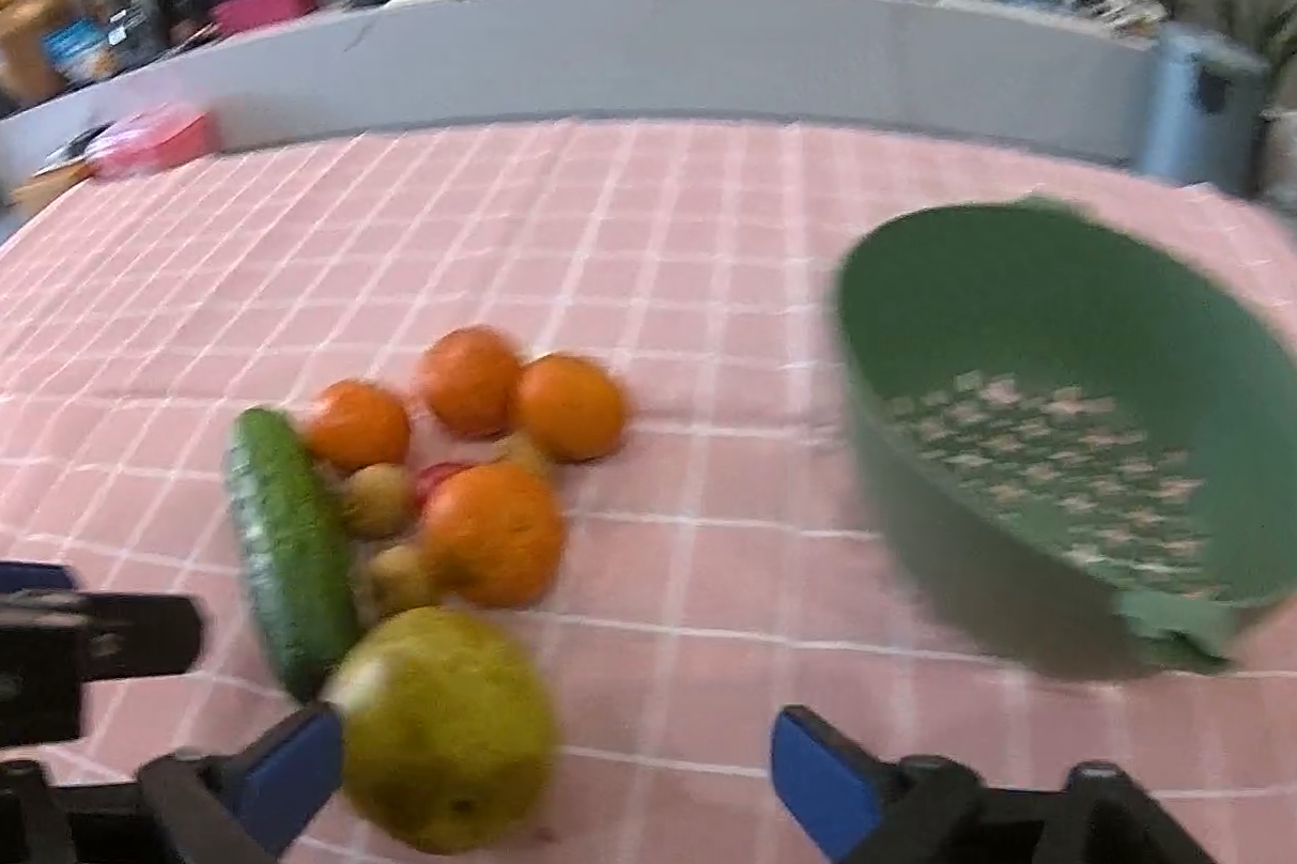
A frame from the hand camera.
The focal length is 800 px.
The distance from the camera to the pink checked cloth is 15.8 inches.
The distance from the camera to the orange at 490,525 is 9.8 inches.
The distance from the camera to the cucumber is 10.1 inches.
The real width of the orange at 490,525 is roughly 1.8 inches.
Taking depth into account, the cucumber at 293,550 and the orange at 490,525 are 2.6 inches apart.
